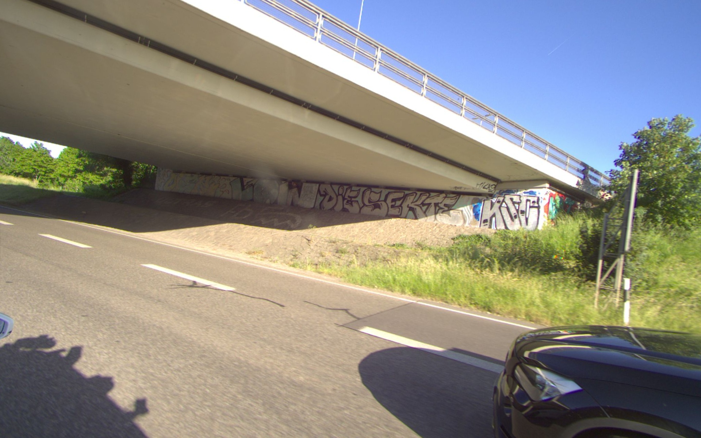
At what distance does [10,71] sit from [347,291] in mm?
13550

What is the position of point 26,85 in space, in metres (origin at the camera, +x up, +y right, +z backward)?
(5.16, -12.16, -13.45)

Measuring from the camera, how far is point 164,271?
8247 mm

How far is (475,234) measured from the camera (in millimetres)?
18362

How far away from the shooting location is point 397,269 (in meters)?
11.0

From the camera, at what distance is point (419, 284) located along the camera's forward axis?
9561 millimetres

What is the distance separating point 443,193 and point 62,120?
70.4 ft

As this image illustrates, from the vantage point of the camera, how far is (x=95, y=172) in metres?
40.3

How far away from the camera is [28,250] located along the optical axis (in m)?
8.79

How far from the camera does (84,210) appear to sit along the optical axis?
26964 mm

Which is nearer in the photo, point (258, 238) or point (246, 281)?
point (246, 281)

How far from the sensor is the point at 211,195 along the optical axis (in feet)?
103

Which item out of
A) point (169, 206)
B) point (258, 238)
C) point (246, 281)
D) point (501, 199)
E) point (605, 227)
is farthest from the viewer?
point (169, 206)

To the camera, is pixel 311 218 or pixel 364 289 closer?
pixel 364 289

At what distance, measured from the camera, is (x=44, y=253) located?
8.54 meters

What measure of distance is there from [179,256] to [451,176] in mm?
12723

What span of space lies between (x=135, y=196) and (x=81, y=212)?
7395mm

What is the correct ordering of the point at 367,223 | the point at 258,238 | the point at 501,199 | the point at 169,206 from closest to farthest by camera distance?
the point at 258,238 → the point at 501,199 → the point at 367,223 → the point at 169,206

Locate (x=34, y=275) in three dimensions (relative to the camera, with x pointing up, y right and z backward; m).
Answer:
(-0.79, -5.61, -6.37)

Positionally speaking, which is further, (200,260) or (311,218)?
(311,218)

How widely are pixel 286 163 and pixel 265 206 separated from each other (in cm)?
644

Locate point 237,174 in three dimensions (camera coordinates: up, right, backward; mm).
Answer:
(4195, -9140, -28820)

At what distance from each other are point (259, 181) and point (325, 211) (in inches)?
310
